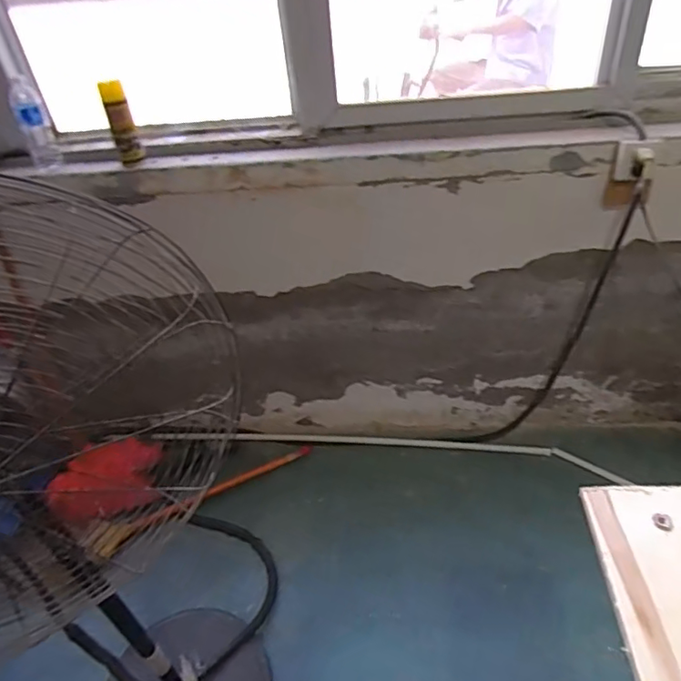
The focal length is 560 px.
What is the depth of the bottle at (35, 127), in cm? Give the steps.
Opposite edges: (16, 74), (53, 167)
Physical span: about 24.7 cm
Apparent span = sqrt((53 - 16)^2 + (167 - 74)^2) = 100 px
Distance = focal length * physical span / apparent span = 560 * 24.7 / 100 = 138.3 cm
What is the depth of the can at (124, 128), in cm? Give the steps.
Opposite edges: (106, 80), (134, 163)
Physical span: about 20.8 cm
Apparent span = sqrt((134 - 106)^2 + (163 - 80)^2) = 88 px
Distance = focal length * physical span / apparent span = 560 * 20.8 / 88 = 132.4 cm
